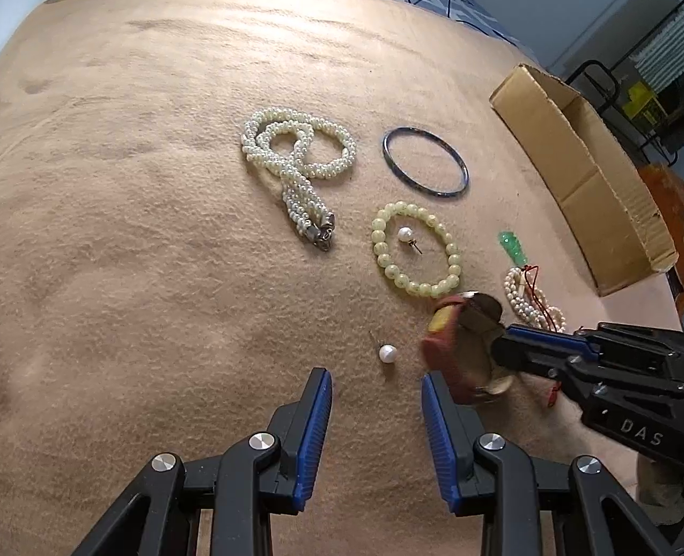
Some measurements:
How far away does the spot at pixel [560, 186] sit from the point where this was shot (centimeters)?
I'd estimate 25.9 cm.
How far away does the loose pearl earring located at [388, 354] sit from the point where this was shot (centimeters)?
15.6 cm.
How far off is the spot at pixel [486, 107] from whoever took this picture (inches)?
It's about 12.2 in away.
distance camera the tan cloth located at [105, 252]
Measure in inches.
The tan cloth located at [105, 252] sits about 5.4 in away.
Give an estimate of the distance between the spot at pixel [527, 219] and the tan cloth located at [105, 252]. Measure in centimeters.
It comes to 29.7 cm.
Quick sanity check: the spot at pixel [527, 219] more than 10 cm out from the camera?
yes
